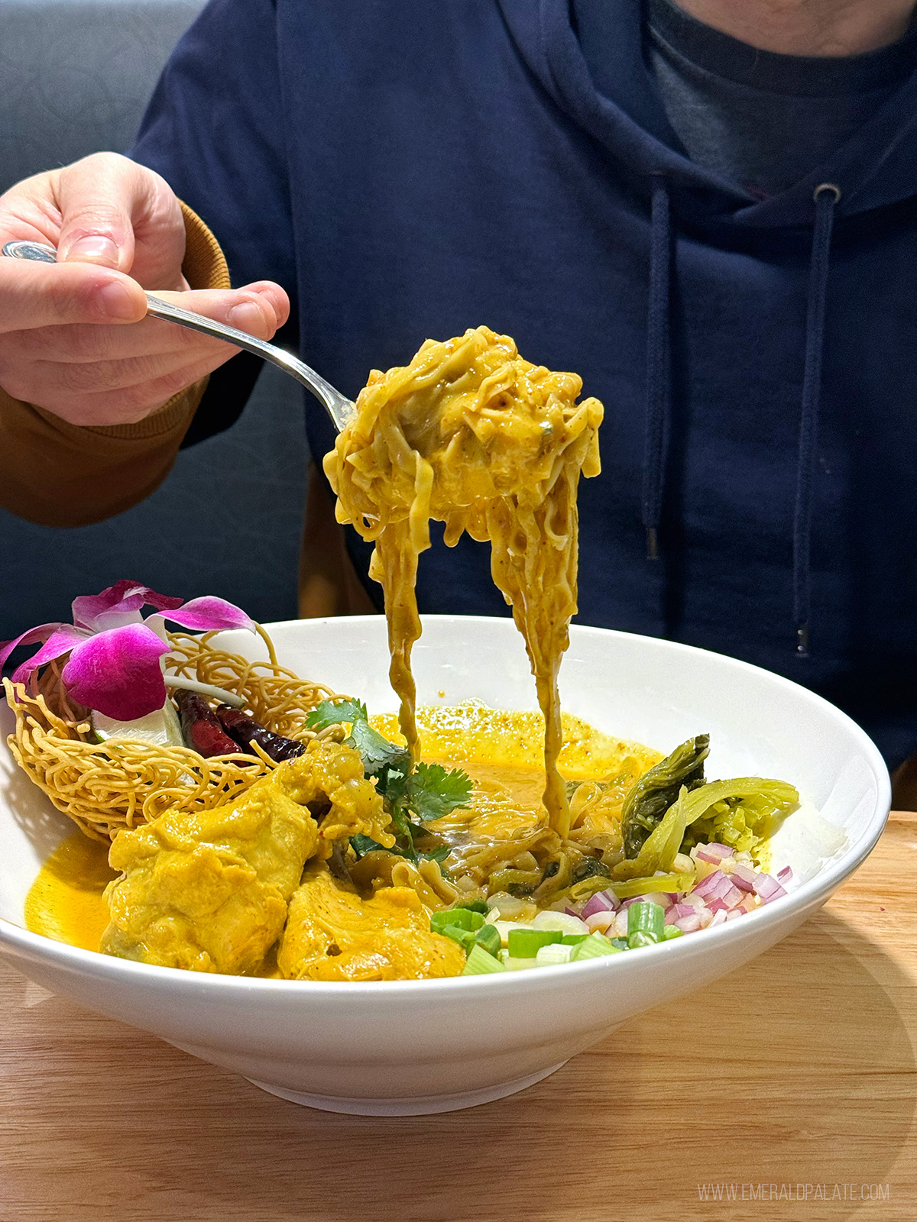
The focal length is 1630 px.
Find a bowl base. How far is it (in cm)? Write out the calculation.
Pixel: (407, 1105)
Opposite edges: (254, 1085), (564, 1063)
Apparent size = √((564 − 254)² + (1085 − 1063)²) = 311 px
Physical size ≈ 7.7 cm
Depth = focal length × physical size ÷ apparent size = 1630 × 7.7 ÷ 311 = 40.4 cm
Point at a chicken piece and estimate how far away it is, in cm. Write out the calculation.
Pixel: (232, 865)
Opposite edges: (108, 953), (362, 773)
Apparent size = √((362 − 108)² + (953 − 773)²) = 311 px
Physical size ≈ 8.1 cm
Depth = focal length × physical size ÷ apparent size = 1630 × 8.1 ÷ 311 = 42.5 cm
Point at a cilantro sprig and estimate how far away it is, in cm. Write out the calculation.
Pixel: (396, 780)
Opposite edges: (329, 700), (448, 855)
Apparent size = √((448 − 329)² + (855 − 700)²) = 195 px
Physical size ≈ 6.0 cm
Depth = focal length × physical size ÷ apparent size = 1630 × 6.0 ÷ 195 = 50.2 cm
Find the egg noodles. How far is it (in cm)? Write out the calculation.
Pixel: (478, 488)
Opposite edges: (445, 341), (562, 836)
Apparent size = √((562 − 445)² + (836 − 341)²) = 509 px
Physical size ≈ 15.1 cm
Depth = focal length × physical size ÷ apparent size = 1630 × 15.1 ÷ 509 = 48.4 cm
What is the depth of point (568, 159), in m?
0.702
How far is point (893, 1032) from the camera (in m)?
0.436
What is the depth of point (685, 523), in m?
0.710
